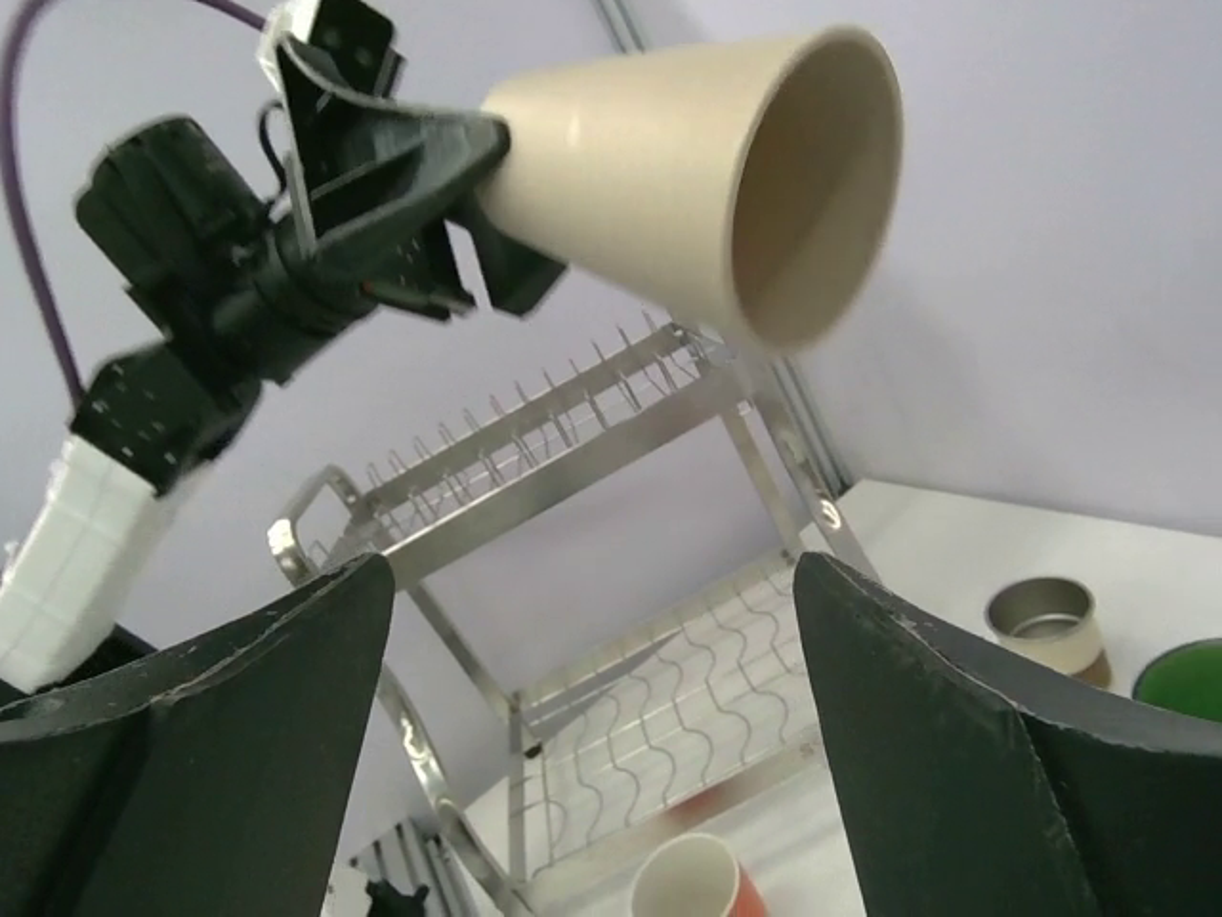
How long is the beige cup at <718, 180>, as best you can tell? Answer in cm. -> It measures roughly 12.9 centimetres.
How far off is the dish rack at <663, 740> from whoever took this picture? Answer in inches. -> About 28.1 inches.
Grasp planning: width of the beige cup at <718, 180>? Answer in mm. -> 77 millimetres or so.
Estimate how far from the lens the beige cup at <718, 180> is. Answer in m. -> Approximately 0.175 metres.
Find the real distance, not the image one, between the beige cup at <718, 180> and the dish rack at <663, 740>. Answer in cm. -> The distance is about 63.2 centimetres.
